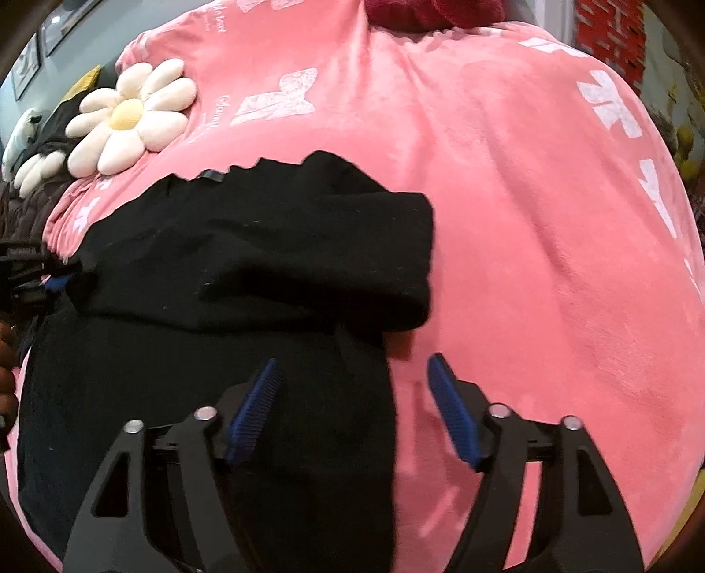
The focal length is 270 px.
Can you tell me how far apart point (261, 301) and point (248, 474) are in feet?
0.324

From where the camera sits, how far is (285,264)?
144mm

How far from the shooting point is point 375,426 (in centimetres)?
12.3

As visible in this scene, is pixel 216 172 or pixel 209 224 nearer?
pixel 209 224

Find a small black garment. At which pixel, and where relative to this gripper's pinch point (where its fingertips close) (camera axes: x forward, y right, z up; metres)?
[247, 282], offset (0.020, -0.061, 0.039)

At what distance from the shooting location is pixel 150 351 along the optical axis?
0.147m

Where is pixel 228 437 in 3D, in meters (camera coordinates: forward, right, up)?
(0.064, -0.035, -0.043)

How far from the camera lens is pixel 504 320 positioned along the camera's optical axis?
169 millimetres

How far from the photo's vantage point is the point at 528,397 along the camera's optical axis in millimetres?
135

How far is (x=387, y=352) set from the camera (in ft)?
0.500

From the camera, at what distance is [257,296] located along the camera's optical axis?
0.504 feet

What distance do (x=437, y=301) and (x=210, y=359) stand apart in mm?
150

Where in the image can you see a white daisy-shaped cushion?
(128, 119)

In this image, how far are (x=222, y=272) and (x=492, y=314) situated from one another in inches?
7.04

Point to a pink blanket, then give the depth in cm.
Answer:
(551, 221), 20.3 cm

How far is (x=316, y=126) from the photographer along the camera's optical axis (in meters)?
0.390

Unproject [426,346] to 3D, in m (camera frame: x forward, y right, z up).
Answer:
(0.155, 0.045, -0.036)

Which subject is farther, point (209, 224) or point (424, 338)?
point (209, 224)

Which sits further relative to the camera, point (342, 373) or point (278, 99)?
point (278, 99)

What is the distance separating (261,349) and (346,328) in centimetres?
5.1
